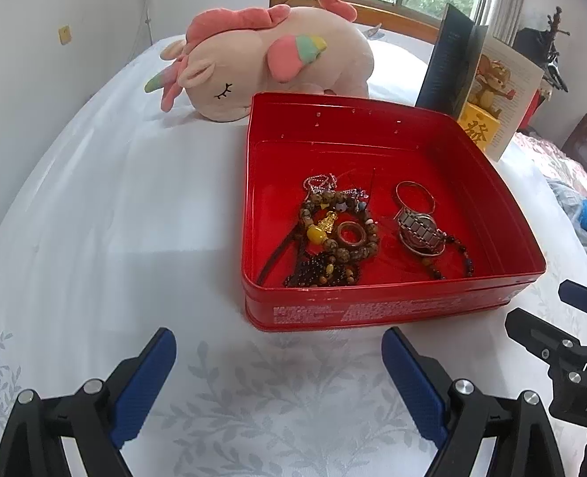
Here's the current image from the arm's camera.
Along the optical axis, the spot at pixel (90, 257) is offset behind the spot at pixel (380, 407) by 5.0 cm.
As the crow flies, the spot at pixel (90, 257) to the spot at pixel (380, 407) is 27.8 cm.
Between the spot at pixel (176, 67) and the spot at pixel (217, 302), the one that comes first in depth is the spot at pixel (217, 302).
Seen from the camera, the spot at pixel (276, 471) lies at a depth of 12.5 cm.
